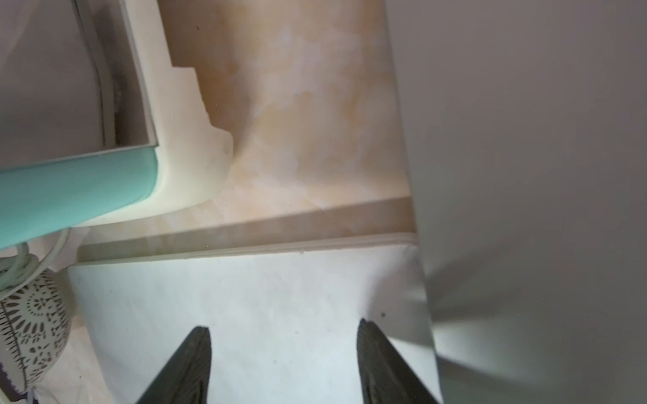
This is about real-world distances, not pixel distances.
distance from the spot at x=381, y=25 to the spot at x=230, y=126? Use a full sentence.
The vector from the spot at x=381, y=25 to the spot at x=230, y=126 has a length of 7 cm.
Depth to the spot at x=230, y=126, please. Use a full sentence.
Relative to the camera, the spot at x=230, y=126 sits at a depth of 12 cm.
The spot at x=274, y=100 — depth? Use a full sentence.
The spot at x=274, y=100 is at a depth of 11 cm.
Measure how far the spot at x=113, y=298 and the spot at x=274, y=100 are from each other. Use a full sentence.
A straight line from the spot at x=113, y=298 to the spot at x=274, y=100 would be 20 cm long.
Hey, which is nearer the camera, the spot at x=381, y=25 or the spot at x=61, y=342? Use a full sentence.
Measured from the camera, the closer of the spot at x=381, y=25 and the spot at x=61, y=342 is the spot at x=381, y=25.
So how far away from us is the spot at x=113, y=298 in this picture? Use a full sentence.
Relative to the camera, the spot at x=113, y=298 sits at a depth of 20 cm.
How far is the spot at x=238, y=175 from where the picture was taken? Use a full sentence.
From the lens, the spot at x=238, y=175 is about 13 cm away.
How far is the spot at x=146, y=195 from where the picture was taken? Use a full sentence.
From the viewpoint of this photo, the spot at x=146, y=195 is 10 cm away.
